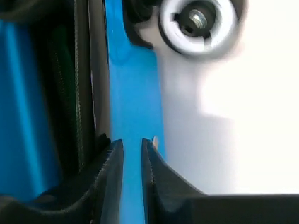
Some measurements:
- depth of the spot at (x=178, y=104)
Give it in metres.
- About 0.244 metres.
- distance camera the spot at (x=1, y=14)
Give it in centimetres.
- About 13.7 centimetres.
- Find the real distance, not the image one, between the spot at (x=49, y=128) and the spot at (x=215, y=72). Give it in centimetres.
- About 14.1 centimetres.
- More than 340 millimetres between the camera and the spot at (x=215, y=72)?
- No.
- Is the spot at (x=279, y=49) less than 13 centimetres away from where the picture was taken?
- No.
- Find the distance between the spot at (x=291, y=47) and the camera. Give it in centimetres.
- About 21.1 centimetres.
